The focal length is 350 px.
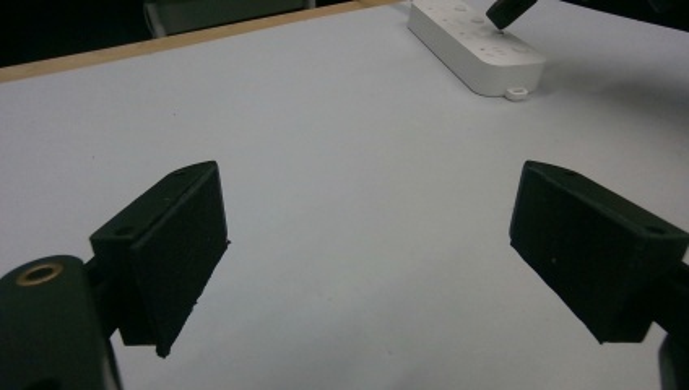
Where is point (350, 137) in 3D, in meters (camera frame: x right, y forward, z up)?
(0.004, 0.286, 0.047)

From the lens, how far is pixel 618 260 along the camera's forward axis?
2.77 inches

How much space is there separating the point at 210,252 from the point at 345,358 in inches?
3.83

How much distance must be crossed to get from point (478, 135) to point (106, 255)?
28.1cm

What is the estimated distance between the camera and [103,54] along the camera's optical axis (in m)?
0.411

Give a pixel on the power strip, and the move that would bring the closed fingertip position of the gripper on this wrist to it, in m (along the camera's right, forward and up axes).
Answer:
(475, 39), offset (0.130, 0.253, 0.155)

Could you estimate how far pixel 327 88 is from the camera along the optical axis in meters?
0.348

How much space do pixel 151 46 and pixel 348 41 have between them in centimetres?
24.1

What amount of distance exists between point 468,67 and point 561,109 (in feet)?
0.307

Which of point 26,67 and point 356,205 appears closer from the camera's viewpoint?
point 356,205

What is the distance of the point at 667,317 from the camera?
0.066m

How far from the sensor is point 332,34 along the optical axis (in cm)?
45.6

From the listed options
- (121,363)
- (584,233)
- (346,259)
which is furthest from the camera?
(346,259)

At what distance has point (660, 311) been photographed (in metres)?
0.068

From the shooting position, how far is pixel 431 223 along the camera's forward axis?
0.220 metres

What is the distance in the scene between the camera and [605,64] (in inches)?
15.85

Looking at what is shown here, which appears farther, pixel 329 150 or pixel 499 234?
pixel 329 150

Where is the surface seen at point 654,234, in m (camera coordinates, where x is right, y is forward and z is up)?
(0.058, 0.065, -0.007)
